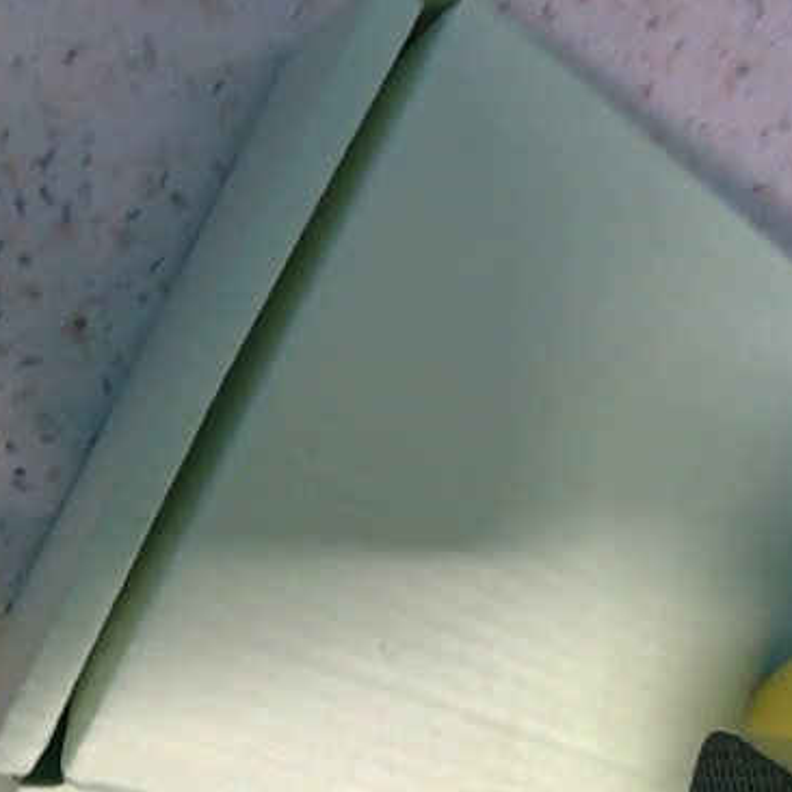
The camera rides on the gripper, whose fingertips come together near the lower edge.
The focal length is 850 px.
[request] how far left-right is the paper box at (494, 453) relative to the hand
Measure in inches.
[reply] right 1.0 in
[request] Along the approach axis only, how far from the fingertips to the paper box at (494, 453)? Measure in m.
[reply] approximately 0.029 m
